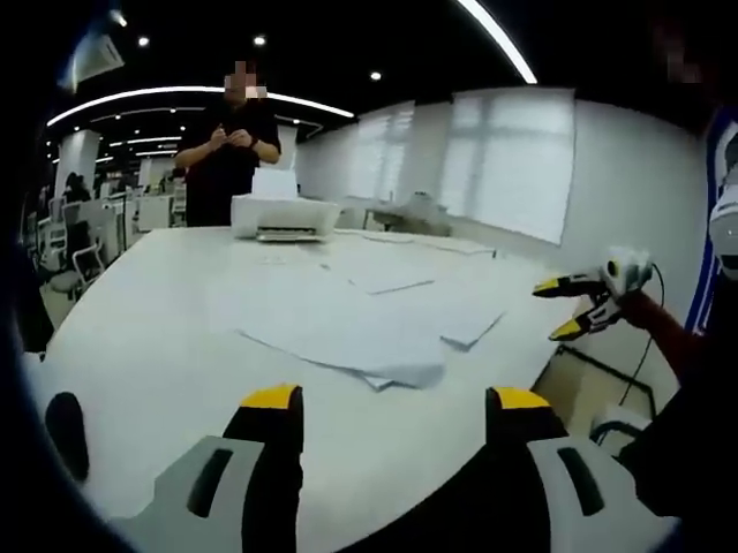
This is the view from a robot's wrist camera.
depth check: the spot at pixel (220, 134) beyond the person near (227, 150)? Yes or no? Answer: no
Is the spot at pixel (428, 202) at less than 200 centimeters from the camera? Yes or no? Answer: no
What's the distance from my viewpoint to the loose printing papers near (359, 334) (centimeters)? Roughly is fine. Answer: 33 centimeters
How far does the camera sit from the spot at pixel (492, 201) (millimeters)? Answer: 2403 millimeters
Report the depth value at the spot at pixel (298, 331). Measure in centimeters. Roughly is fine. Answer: 31 centimeters
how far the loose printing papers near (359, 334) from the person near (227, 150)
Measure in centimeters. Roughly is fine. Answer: 105 centimeters
